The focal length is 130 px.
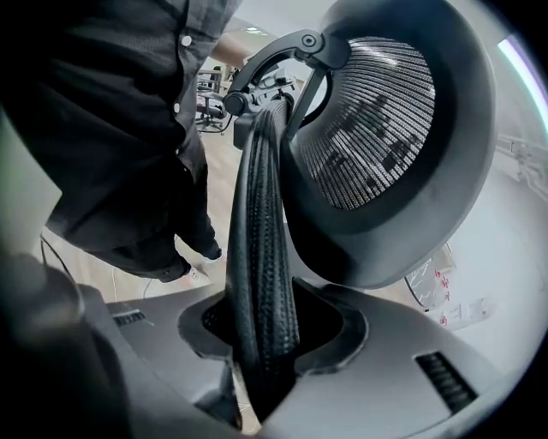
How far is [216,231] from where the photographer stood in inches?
42.39

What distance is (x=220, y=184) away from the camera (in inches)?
54.11

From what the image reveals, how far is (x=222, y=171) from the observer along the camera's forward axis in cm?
149.2

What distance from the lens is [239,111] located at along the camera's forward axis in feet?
0.791

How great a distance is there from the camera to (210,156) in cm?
159.5

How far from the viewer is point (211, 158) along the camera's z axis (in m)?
1.582

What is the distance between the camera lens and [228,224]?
115.3cm

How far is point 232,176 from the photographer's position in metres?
1.498
